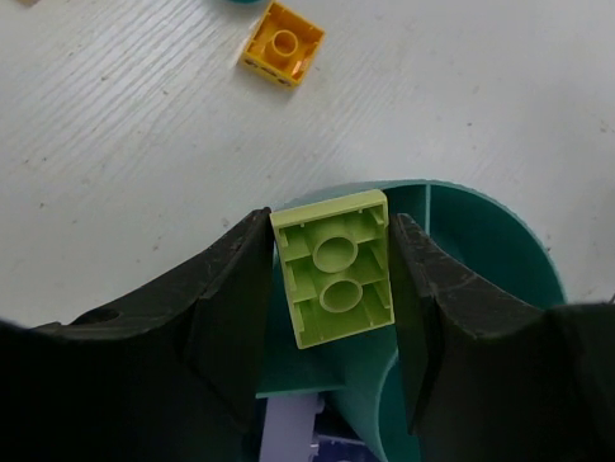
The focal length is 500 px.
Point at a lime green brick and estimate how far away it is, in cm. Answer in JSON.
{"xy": [332, 241], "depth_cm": 14.8}
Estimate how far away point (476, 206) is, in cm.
20.3
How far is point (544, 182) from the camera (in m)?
0.33
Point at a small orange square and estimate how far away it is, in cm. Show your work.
Pixel: (282, 48)
Edges: (266, 78), (300, 16)
Apparent size = √((300 - 266)² + (78 - 16)²) = 71 px
True size ≈ 3.5 cm
Depth = focal length × true size / apparent size = 500 × 3.5 / 71 = 24.6 cm
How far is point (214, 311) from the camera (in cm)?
8.2
